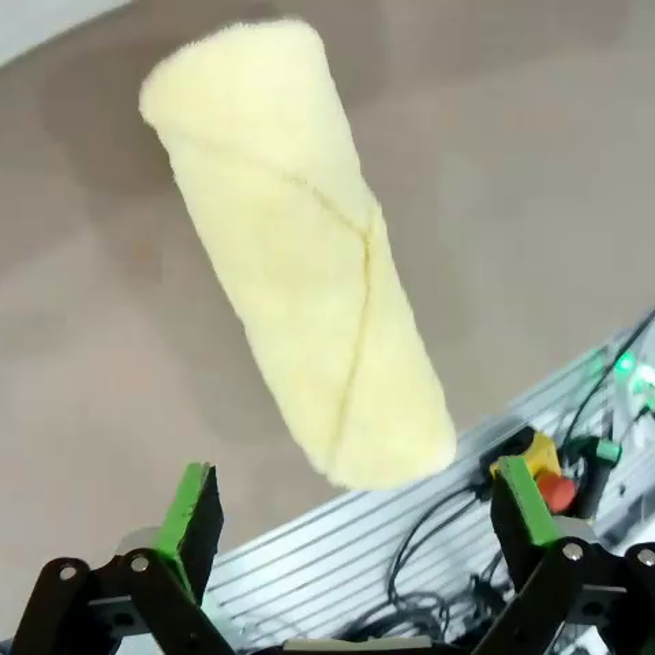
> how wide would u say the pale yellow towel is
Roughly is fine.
74 millimetres
